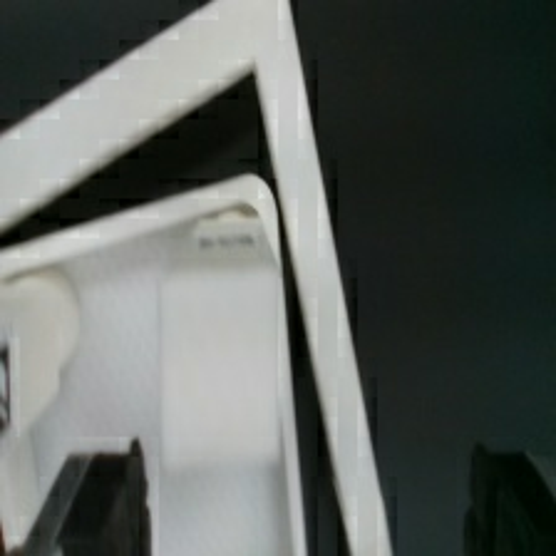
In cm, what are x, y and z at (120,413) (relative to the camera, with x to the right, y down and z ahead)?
(-9.3, 4.5, 22.7)

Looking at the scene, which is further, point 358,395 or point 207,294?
point 358,395

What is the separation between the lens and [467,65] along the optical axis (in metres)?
0.231

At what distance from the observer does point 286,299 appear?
22.9cm

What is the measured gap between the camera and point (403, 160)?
0.764 ft

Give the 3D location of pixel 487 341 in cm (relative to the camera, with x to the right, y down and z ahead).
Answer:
(13.0, 2.4, 25.0)

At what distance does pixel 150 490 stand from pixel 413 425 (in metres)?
0.163

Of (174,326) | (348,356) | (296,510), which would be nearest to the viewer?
(174,326)

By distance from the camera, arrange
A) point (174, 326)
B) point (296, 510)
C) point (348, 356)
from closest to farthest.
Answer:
point (174, 326) → point (348, 356) → point (296, 510)

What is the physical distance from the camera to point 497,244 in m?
0.244

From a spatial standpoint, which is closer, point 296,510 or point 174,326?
point 174,326

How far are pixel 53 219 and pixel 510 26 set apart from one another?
0.871ft

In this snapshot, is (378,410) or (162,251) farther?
(378,410)

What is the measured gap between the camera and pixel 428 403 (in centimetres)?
24.9

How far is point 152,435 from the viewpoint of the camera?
0.754 feet

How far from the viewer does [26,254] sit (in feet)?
0.626

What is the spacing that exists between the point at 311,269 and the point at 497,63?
13.5cm

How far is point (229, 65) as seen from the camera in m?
0.190

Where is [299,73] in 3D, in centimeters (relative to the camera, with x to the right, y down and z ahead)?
(0.8, -5.6, 19.3)

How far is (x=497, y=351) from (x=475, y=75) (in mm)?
98

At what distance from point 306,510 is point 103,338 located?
0.134 m

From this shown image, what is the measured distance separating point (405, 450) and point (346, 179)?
10.5cm

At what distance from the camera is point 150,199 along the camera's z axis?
0.217m
